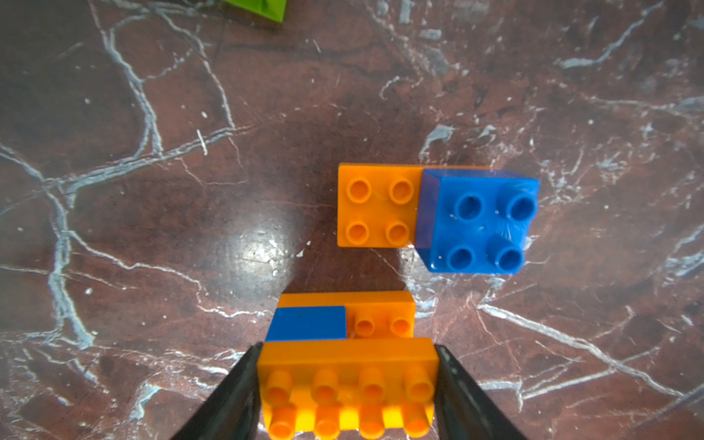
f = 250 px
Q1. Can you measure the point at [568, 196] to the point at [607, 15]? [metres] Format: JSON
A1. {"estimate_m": 0.063}

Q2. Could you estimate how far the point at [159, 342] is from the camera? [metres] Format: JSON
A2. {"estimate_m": 0.129}

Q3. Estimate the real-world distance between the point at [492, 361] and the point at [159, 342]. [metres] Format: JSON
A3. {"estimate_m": 0.179}

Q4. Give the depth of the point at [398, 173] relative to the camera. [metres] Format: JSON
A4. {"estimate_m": 0.094}

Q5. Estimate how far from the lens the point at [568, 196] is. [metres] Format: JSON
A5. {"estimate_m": 0.110}

